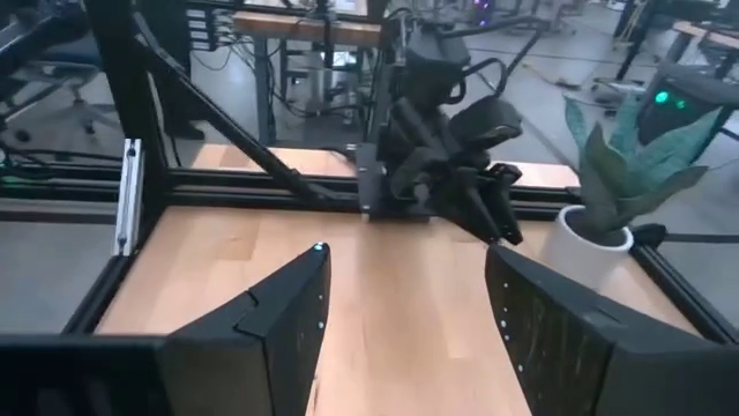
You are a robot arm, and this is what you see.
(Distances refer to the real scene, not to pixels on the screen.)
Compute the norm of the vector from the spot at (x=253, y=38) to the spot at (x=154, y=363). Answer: The vector from the spot at (x=253, y=38) to the spot at (x=154, y=363) has a length of 2.1 metres.
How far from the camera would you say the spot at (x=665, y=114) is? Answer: In this image, the depth of the spot at (x=665, y=114) is roughly 3.2 metres.
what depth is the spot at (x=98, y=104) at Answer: In camera coordinates, the spot at (x=98, y=104) has a depth of 2.5 metres.
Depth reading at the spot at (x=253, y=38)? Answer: The range from the camera to the spot at (x=253, y=38) is 1.8 metres.
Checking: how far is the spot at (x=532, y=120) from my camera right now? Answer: The range from the camera to the spot at (x=532, y=120) is 3.4 metres.
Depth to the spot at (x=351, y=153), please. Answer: The picture puts the spot at (x=351, y=153) at a depth of 0.7 metres.
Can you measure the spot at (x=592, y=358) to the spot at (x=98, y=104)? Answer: The distance separating the spot at (x=592, y=358) and the spot at (x=98, y=104) is roughly 3.1 metres.
